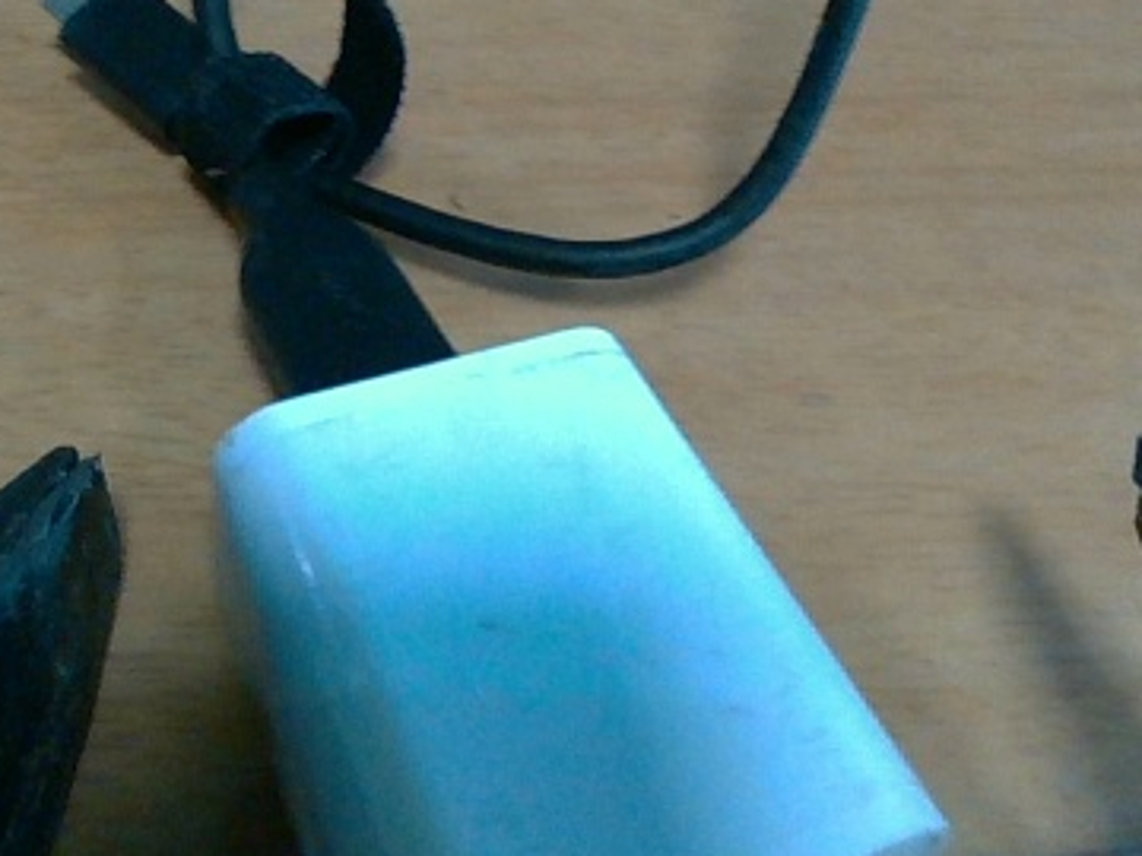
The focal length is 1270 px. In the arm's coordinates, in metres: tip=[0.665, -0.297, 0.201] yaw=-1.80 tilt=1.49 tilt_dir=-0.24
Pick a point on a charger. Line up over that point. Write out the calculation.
Charger: pixel (550, 686)
Where the gripper would land: (596, 512)
Error right in the image ≈ -0.005 m
Error up in the image ≈ -0.018 m
Image right, in the arm's axes = (cos(yaw), sin(yaw)) = (cos(-1.80), sin(-1.80)) = (-0.227, -0.974)
Image up, in the arm's axes = (-sin(yaw), cos(yaw)) = (0.974, -0.227)
Move = error right * image right + error up * image up = -0.005 * (-0.227, -0.974) + (-0.018) * (0.974, -0.227) = (-0.016, 0.009) m
Goal = tip + move = (0.665, -0.297) + (-0.016, 0.009) = (0.649, -0.288) m
Distance to move = sqrt((-0.016)^2 + 0.009^2) = 0.018 m
Lined up to begin with (within 0.02 m)? 0.018 < 0.02, so yes
